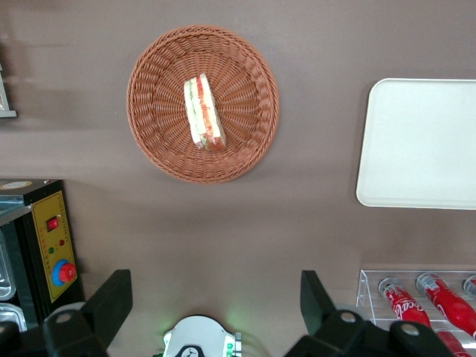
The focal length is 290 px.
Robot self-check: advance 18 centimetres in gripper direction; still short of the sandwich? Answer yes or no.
yes
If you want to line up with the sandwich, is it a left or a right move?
The sandwich? left.
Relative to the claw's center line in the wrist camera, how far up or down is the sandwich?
Roughly 11.6 centimetres up.
